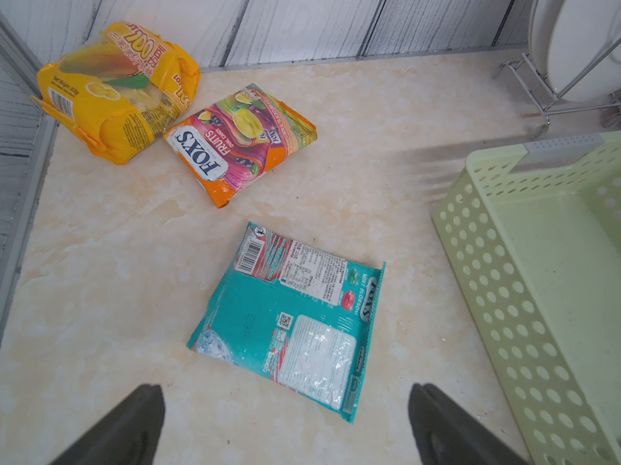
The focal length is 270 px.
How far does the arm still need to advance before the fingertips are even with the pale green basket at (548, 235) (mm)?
196 mm
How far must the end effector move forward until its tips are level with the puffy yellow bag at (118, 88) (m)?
0.298 m
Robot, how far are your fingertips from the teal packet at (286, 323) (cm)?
15.8 cm
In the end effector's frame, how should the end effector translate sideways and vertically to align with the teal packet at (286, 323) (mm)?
Right: 8 mm / down: 91 mm
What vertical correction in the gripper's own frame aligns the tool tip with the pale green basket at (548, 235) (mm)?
Down: 38 mm
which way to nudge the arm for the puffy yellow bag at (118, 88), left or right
Left
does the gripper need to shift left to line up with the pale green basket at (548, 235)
No
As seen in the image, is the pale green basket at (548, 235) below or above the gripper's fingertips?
Above
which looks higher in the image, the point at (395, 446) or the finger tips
The finger tips
